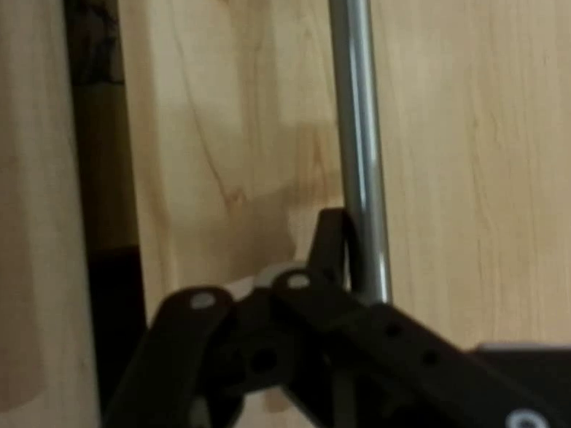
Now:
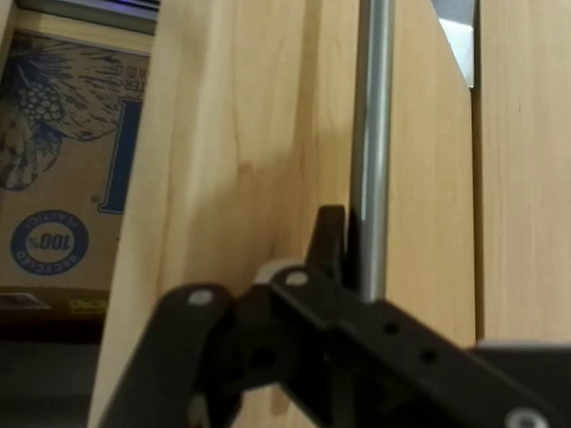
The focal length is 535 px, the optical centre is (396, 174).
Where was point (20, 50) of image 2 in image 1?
out of view
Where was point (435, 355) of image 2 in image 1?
on the gripper
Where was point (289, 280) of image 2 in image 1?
on the gripper
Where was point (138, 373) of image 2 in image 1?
on the gripper
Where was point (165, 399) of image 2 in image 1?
on the gripper
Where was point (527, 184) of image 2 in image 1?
out of view
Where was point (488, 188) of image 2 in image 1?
out of view
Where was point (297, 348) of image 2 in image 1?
on the gripper
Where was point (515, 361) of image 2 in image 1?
on the gripper
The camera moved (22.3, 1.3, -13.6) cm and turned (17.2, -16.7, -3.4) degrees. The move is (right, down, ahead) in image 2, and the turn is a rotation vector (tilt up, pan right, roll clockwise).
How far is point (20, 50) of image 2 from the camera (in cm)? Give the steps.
In image 1: out of view, so can't triangulate
Depth by eye ≈ 39.5 cm
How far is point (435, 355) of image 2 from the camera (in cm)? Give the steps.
In image 1: it moves with the camera, so can't triangulate
Depth by eye ≈ 8.6 cm
